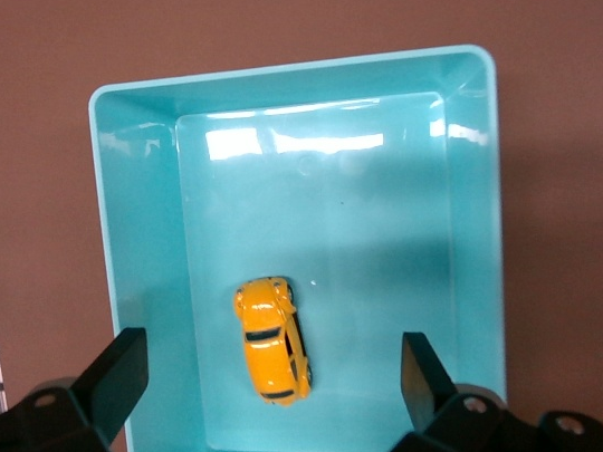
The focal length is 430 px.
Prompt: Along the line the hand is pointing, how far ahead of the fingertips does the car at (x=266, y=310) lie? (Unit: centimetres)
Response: About 17.2 centimetres along the axis.

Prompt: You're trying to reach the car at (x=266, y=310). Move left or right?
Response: Looks like left.

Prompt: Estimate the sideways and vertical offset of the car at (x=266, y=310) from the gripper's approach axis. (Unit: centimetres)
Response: It's 1.9 centimetres left and 4.5 centimetres down in the gripper's frame.

